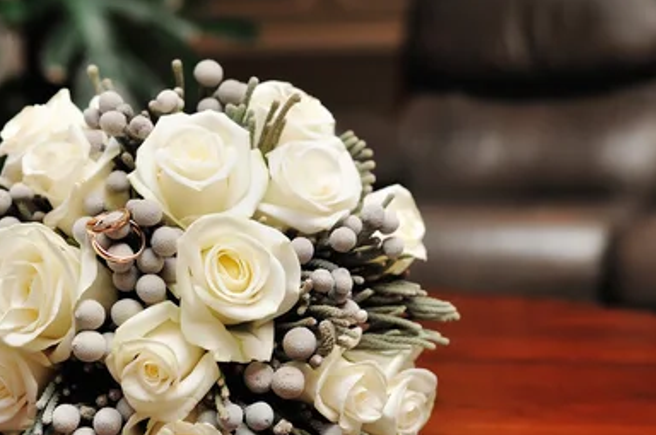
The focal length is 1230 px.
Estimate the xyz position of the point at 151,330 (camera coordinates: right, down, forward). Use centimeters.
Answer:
(-9, 6, 63)

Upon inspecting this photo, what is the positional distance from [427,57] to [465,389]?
2.16 meters

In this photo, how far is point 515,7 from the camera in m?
2.97

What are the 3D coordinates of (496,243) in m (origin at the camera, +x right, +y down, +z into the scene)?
(0.31, 0.05, 2.26)

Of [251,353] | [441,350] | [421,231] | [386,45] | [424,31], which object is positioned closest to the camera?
[251,353]

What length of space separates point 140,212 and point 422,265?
1621 millimetres

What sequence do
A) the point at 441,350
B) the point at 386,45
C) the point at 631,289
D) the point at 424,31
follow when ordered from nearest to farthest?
the point at 441,350, the point at 631,289, the point at 424,31, the point at 386,45

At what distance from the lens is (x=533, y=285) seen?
86.8 inches

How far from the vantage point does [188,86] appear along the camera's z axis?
2.50 metres

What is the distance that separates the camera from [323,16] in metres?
4.36

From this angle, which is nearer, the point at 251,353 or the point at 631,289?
the point at 251,353

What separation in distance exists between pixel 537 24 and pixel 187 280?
2.45 m

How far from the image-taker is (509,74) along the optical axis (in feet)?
9.68

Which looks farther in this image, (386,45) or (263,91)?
(386,45)

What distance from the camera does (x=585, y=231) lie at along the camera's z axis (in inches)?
89.1

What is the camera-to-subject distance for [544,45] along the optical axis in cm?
293

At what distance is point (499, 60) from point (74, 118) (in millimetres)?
2326

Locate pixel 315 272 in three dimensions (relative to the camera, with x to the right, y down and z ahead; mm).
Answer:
(-7, 29, 644)

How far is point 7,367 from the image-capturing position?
0.65 meters

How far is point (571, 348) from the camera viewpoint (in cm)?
111

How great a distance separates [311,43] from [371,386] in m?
3.76

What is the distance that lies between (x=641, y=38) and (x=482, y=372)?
2053mm

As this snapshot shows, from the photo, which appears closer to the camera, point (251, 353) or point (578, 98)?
point (251, 353)
